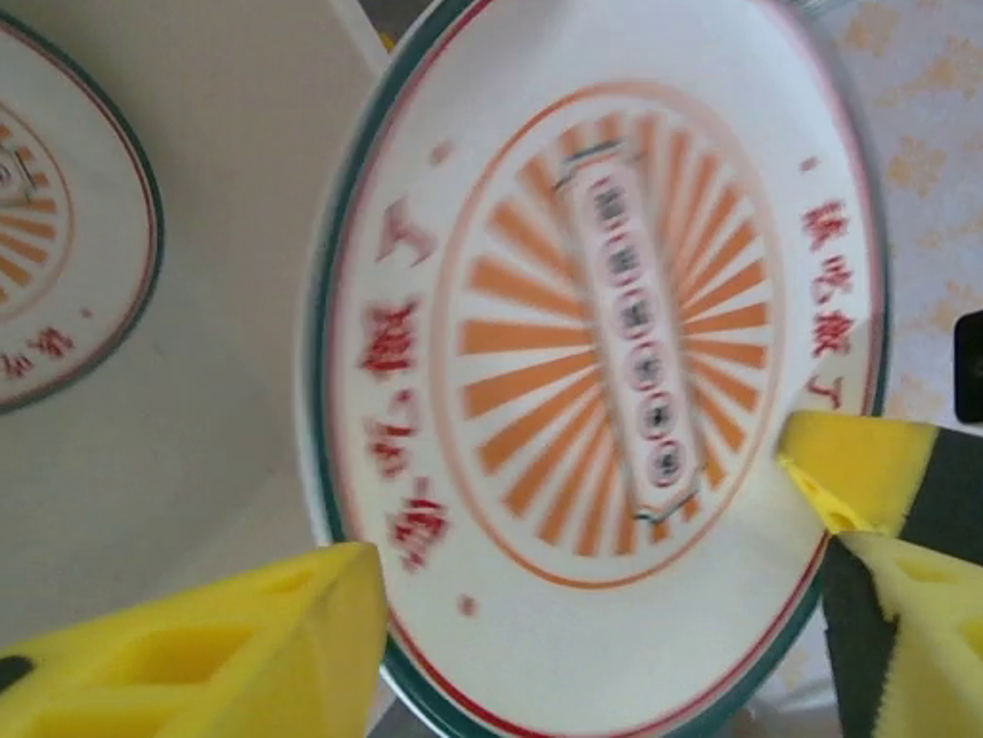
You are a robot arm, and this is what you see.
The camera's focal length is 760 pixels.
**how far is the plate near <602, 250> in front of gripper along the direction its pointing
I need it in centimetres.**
6.9 centimetres

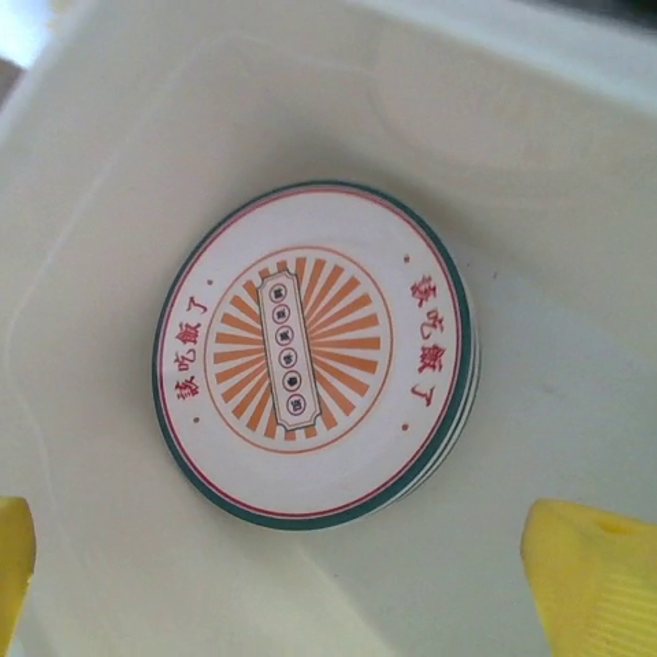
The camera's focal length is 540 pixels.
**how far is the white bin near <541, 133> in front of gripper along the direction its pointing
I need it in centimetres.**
8.0 centimetres

